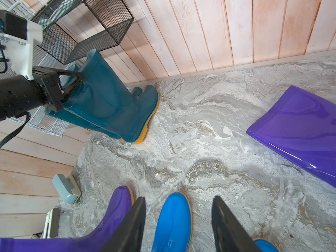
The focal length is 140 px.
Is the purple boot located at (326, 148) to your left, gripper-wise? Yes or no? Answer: No
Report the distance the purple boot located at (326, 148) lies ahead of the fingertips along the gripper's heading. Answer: 158 mm
